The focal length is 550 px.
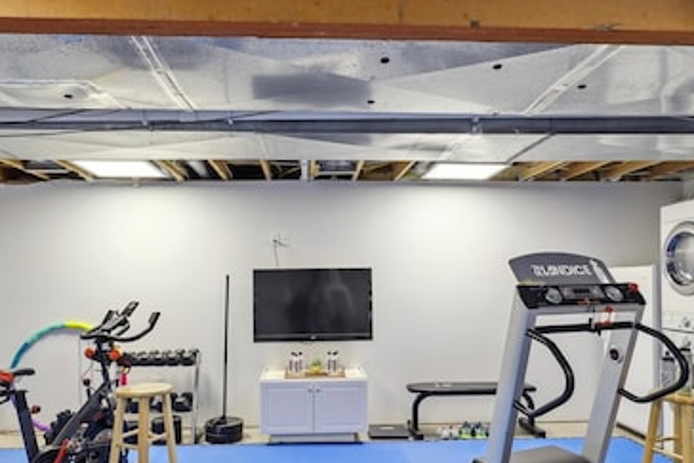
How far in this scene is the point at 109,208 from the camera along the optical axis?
19.2 ft

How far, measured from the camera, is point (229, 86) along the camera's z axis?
9.36 feet

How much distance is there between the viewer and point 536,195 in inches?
245

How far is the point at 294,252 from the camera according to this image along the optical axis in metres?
5.96

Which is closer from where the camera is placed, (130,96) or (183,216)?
(130,96)

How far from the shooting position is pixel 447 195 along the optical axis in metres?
6.16

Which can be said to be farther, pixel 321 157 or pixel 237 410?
pixel 237 410

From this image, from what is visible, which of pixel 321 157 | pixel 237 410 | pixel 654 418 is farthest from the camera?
pixel 237 410

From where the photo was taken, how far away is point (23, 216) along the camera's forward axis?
5.78 meters

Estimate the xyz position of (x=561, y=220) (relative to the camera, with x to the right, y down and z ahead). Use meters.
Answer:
(2.36, -0.10, 6.21)

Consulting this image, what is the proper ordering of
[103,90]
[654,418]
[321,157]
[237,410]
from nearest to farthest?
[103,90], [654,418], [321,157], [237,410]

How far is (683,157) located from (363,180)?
2973mm

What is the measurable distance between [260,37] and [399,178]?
3.87m

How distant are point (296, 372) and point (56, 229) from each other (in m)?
2.99

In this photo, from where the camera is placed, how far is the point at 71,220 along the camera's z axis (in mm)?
5828

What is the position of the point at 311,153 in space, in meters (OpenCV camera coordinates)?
(-0.27, -0.57, 4.23)

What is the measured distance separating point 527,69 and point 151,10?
5.50 feet

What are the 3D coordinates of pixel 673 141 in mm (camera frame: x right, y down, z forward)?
(2257, -600, 3985)

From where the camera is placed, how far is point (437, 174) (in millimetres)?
5514

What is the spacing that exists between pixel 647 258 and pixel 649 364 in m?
1.59

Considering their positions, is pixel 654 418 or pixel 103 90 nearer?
pixel 103 90

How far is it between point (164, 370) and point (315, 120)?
11.3 feet

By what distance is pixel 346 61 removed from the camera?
100 inches
